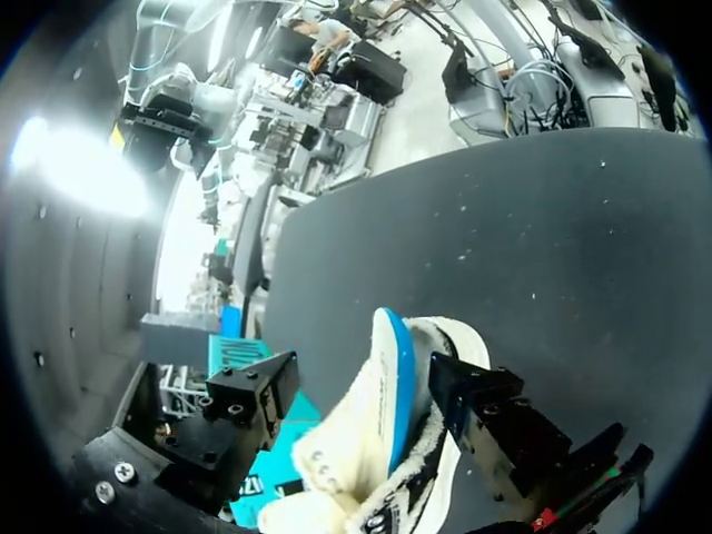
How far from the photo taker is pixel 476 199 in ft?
0.56

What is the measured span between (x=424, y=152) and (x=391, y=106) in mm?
845

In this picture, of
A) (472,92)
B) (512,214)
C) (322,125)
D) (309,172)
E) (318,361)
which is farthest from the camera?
(309,172)

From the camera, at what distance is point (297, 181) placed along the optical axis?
2.95m

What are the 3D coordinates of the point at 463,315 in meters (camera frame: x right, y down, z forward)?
(0.075, 0.031, 0.164)

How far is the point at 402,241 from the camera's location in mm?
234

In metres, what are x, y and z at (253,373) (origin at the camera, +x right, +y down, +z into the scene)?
(-0.042, 0.037, 0.076)

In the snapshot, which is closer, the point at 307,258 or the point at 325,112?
the point at 307,258

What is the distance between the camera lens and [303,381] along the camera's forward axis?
361 millimetres

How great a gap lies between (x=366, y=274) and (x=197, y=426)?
0.24 m

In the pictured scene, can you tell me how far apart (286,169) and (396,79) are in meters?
1.84

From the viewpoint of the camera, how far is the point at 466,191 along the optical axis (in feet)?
0.58

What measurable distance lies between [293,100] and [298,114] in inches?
12.29

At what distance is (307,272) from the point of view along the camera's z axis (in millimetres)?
417

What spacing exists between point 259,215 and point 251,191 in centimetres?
406.7

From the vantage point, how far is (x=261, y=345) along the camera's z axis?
22.13 inches

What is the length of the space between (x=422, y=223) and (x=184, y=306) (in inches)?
228.17

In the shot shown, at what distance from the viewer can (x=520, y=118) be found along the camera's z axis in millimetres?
562

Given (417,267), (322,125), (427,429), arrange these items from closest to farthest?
1. (427,429)
2. (417,267)
3. (322,125)

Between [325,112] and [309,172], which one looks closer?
[325,112]

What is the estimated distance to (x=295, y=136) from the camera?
3264 mm

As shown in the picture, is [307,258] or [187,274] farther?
[187,274]

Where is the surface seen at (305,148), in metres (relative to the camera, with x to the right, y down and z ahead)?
(-0.598, -1.281, 2.101)
